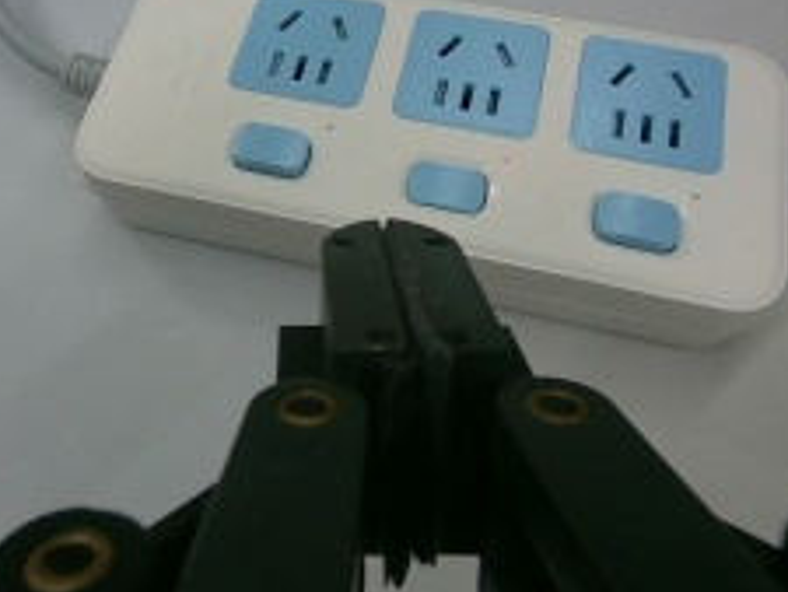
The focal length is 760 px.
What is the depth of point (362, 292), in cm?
9.4
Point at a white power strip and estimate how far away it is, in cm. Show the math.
Pixel: (309, 106)
Opposite edges: (99, 96), (787, 208)
Size in pixels = sqrt((787 - 99)^2 + (208 - 96)^2) = 697 px
Real size: about 16.3 cm
Distance from the camera = focal length * real size / size in pixels = 760 * 16.3 / 697 = 17.8 cm
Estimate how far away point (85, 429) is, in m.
0.184
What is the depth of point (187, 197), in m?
0.179
